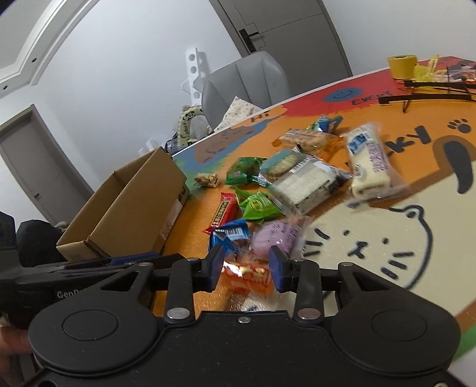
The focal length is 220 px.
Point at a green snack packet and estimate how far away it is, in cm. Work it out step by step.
Location: (256, 207)
Opposite edges: (238, 204), (278, 209)
Apparent span = sqrt((278 - 238)^2 + (209 - 204)^2) = 40 px
True span: about 4.4 cm
Depth = focal length * true span / apparent span = 220 * 4.4 / 40 = 24.2 cm
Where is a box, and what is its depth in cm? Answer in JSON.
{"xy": [129, 216], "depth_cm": 25.2}
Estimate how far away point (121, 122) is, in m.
2.036
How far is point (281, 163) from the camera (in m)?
0.284
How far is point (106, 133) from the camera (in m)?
2.109
